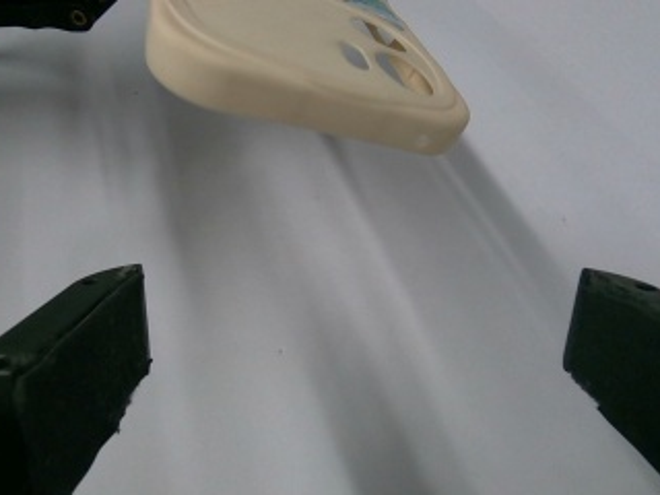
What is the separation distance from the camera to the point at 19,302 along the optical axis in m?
0.212

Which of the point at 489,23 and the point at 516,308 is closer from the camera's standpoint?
the point at 516,308

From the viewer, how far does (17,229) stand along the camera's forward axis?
23.5 centimetres

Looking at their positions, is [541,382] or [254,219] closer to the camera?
[541,382]

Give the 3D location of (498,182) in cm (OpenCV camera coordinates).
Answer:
(7.3, -2.9, 20.0)

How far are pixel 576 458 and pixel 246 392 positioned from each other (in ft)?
0.377

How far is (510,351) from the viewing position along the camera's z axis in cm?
16.5

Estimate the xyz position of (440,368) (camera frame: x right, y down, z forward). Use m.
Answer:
(0.040, 0.044, 0.166)

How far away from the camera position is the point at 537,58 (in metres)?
0.230

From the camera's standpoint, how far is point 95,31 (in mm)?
316

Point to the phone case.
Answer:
[308,71]

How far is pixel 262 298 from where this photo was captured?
0.191 m

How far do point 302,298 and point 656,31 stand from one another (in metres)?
0.217

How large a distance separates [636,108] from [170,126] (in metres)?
0.234

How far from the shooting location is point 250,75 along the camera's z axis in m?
0.104

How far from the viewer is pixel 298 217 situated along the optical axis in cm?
20.8

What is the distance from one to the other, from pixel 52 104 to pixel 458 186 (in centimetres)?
26.1

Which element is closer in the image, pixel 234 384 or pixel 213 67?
pixel 213 67
